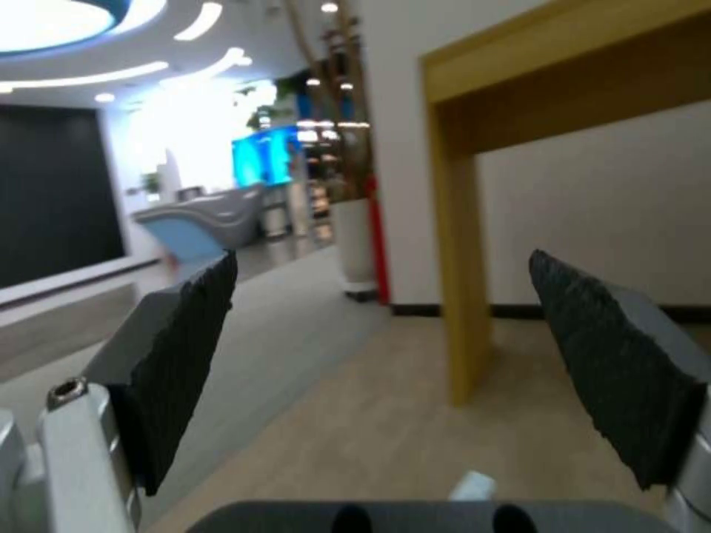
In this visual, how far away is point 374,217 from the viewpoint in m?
2.068

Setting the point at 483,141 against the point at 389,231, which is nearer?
the point at 483,141

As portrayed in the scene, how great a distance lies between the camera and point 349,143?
2.262 meters

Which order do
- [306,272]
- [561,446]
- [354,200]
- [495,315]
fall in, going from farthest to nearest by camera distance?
1. [306,272]
2. [354,200]
3. [495,315]
4. [561,446]

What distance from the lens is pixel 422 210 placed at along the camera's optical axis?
5.572 ft

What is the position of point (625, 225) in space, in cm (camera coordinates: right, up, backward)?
(97.1, 11.2, -127.2)

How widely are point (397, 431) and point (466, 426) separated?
0.190m

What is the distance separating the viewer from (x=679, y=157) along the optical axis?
1.167m

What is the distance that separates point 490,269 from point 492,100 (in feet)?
1.980

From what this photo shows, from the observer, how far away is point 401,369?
134.0 cm

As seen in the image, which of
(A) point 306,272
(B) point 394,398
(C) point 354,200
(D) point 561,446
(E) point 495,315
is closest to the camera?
(D) point 561,446

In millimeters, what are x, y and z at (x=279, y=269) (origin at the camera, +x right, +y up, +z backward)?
(-844, -18, -4022)

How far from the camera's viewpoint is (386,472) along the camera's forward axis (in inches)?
34.89

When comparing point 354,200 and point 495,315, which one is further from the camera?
point 354,200

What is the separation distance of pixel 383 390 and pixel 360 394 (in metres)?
0.080

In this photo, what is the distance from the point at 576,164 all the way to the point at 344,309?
4.298 feet

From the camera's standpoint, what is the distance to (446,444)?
3.051 ft

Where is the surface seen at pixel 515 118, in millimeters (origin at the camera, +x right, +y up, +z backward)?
(522, 361, -1158)

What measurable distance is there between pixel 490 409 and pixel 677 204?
850mm

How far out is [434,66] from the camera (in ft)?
3.001

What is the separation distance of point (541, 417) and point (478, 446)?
197mm

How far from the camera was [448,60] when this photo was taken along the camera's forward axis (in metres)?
0.891

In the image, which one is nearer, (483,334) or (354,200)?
(483,334)
